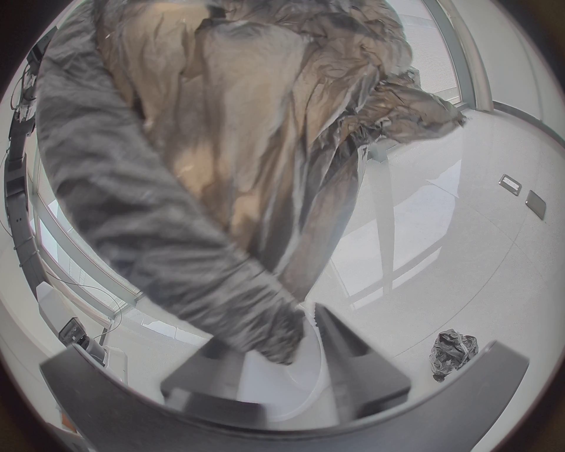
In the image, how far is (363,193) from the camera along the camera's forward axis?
0.703 m

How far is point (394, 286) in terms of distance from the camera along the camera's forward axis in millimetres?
371

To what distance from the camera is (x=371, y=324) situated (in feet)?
1.109

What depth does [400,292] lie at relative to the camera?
0.349 m

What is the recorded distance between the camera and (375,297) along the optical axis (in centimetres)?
38.3
